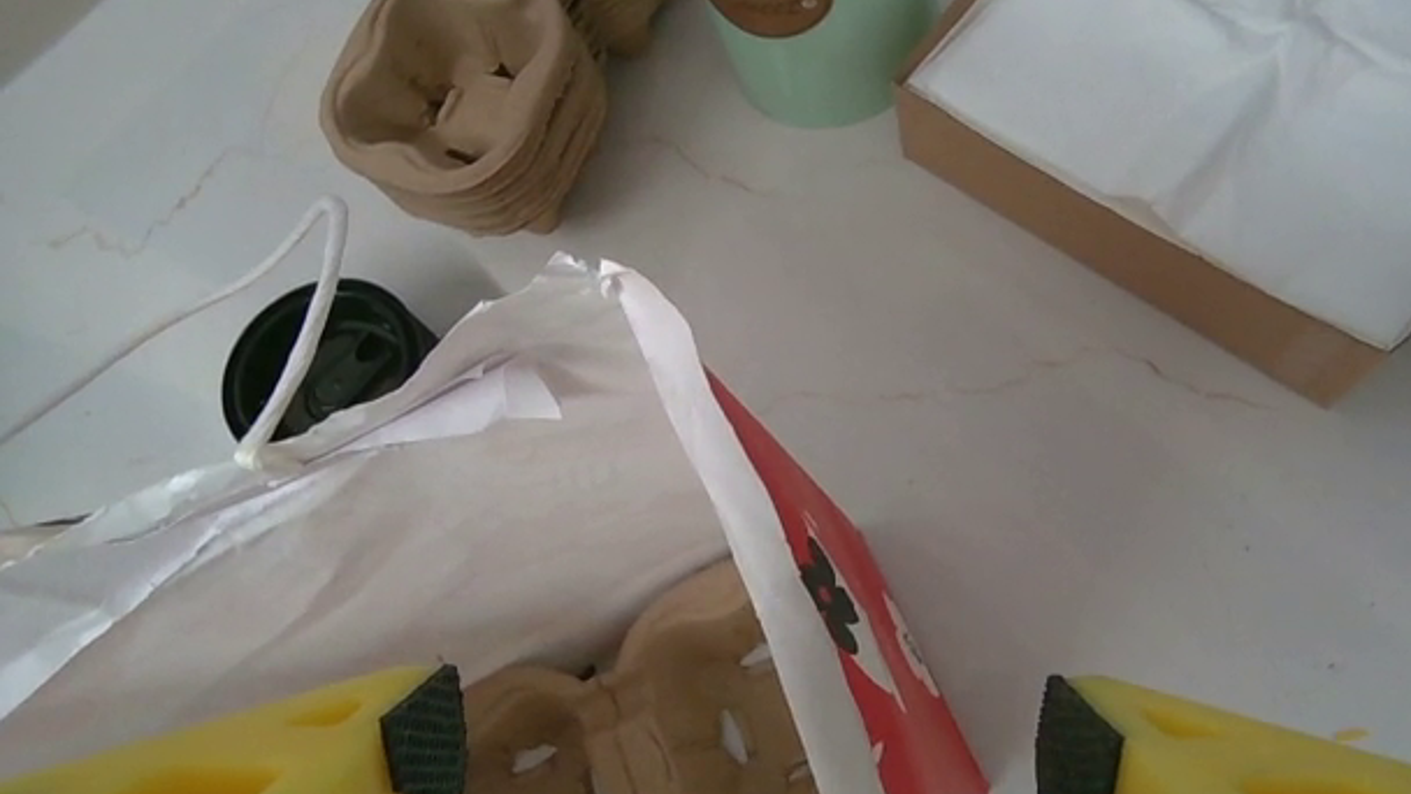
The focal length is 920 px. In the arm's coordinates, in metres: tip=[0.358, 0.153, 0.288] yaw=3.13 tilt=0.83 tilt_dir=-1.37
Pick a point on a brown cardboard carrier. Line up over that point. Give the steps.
Brown cardboard carrier: at (627, 760)
Spot straight below the gripper: (778, 713)
Offset right in the image ~ -0.097 m
Offset up in the image ~ -0.018 m
Image right, in the arm's axes = (cos(yaw), sin(yaw)) = (cos(3.13), sin(3.13)) = (-1.000, 0.012)
Image up, in the arm's axes = (-sin(yaw), cos(yaw)) = (-0.012, -1.000)
Move = offset right * image right + offset up * image up = -0.097 * (-1.000, 0.012) + (-0.018) * (-0.012, -1.000) = (0.097, 0.017) m
Target = tip + move = (0.358, 0.153) + (0.097, 0.017) = (0.455, 0.170) m
Distance to move = sqrt(0.097**2 + 0.017**2) = 0.098 m
Already lined up (within 0.02 m)? 0.098 >= 0.02, so no
